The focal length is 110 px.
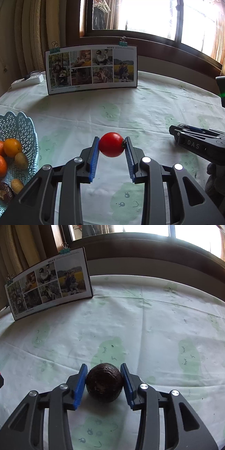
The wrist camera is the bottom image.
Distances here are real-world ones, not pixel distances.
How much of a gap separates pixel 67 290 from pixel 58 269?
0.067m

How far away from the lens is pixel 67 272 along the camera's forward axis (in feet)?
0.709

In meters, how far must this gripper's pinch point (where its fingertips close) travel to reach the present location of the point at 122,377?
0.032

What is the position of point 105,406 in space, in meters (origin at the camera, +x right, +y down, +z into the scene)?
(-0.007, 0.077, 0.102)

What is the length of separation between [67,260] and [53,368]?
0.253m

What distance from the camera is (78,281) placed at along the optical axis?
0.768 feet

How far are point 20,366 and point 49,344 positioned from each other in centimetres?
7.7

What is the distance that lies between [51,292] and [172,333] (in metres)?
0.299

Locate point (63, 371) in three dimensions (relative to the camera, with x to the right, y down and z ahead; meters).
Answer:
(-0.068, 0.048, 0.133)

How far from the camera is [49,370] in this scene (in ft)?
0.438

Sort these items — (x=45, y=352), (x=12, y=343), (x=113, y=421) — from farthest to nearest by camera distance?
(x=12, y=343), (x=45, y=352), (x=113, y=421)

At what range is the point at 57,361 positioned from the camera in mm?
144

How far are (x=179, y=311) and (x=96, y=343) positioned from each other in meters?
0.191

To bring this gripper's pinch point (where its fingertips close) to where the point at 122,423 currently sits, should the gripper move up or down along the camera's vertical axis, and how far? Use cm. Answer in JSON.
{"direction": "down", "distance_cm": 5.4}

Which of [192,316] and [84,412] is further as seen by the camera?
[192,316]

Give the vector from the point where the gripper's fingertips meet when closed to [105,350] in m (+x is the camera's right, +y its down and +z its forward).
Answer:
(-0.002, -0.020, 0.024)

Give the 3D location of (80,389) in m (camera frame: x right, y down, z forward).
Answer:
(-0.027, 0.045, 0.080)

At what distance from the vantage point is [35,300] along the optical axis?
0.236m

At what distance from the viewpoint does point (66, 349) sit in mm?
158

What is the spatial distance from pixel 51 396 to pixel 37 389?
3.51 inches

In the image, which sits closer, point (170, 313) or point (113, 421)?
point (113, 421)

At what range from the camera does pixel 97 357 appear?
0.146 metres

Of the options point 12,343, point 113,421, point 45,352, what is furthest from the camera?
point 12,343

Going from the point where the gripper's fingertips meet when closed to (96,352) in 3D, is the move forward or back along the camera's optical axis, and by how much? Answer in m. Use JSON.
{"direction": "forward", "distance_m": 0.024}

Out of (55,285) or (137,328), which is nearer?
(137,328)

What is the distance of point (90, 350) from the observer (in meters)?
0.155

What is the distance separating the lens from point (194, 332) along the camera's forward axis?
15.8 centimetres
